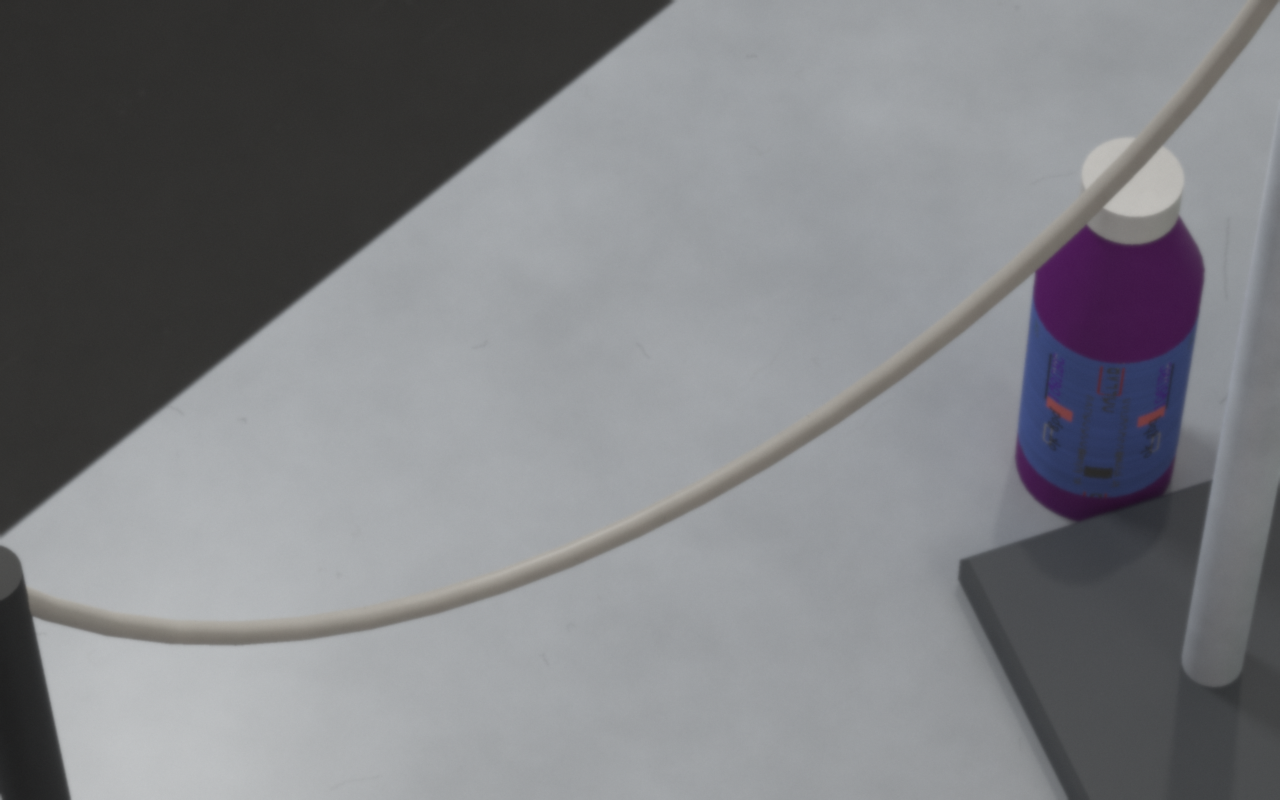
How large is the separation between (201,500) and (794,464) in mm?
190

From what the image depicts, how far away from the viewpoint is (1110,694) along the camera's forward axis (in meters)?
1.336

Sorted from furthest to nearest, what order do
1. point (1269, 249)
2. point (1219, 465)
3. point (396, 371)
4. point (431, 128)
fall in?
point (431, 128)
point (396, 371)
point (1219, 465)
point (1269, 249)

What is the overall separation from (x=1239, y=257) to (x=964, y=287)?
0.303 feet

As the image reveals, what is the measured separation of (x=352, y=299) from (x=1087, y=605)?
0.878ft

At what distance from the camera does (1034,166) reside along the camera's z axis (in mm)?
1478

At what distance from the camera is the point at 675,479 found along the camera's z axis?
55.22 inches

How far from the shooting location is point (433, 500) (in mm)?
1398

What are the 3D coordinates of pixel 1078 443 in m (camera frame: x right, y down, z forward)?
(0.136, 0.013, 1.359)

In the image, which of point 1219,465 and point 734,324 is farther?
point 734,324

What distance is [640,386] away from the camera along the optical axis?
4.673ft

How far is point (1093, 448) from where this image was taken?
1.359 metres

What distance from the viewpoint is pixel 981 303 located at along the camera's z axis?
1.141 metres

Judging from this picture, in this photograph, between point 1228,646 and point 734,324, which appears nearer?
point 1228,646

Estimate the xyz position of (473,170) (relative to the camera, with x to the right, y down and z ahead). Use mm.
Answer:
(-56, -77, 1478)

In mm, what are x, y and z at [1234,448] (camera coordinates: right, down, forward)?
(168, 14, 1241)

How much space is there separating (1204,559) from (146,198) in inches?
52.67

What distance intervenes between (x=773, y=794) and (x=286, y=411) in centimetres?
21.2

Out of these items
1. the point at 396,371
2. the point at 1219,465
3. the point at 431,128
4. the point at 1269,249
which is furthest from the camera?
the point at 431,128

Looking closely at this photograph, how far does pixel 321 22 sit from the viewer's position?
262.0 cm

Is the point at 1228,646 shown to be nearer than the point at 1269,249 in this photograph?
No

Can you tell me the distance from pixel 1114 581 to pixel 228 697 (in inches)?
10.88

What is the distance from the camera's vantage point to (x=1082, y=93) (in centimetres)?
149.6
